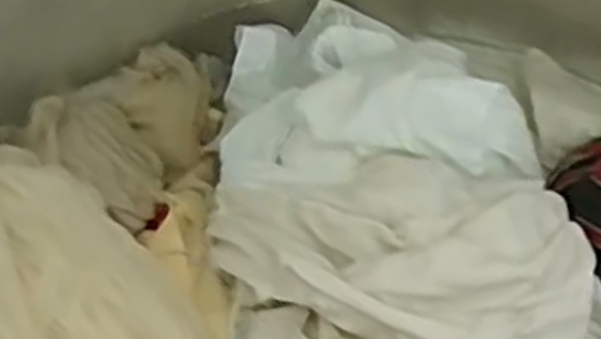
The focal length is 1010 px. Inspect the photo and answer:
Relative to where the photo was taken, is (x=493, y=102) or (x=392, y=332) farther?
(x=493, y=102)

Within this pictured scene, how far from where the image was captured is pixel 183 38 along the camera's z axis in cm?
59.1

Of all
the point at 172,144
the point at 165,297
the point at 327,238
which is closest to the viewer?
the point at 165,297

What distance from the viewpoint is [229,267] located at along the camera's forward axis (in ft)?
1.687

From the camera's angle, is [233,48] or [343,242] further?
[233,48]

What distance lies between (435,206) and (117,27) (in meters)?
0.226

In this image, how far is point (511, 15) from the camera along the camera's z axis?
0.605m

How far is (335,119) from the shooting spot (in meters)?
0.505

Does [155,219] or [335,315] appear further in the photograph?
[155,219]

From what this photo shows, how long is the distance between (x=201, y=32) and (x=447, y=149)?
0.581 ft

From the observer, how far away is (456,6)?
61.1cm

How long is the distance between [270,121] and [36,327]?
0.185 m

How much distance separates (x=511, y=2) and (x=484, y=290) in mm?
218

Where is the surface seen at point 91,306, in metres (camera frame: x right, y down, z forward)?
(-0.088, 0.057, 0.425)

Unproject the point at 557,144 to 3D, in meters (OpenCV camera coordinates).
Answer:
(0.141, -0.014, 0.549)

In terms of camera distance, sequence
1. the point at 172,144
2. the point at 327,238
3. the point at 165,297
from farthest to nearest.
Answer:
the point at 172,144
the point at 327,238
the point at 165,297

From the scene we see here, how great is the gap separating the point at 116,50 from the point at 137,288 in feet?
0.658

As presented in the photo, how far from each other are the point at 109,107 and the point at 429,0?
8.05 inches

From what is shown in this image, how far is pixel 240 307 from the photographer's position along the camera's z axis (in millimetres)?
509

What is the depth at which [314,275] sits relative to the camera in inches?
18.42

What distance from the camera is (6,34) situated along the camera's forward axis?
0.534 meters

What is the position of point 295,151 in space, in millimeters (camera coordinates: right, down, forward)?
(-3, -9, 539)

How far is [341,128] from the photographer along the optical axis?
0.506 meters
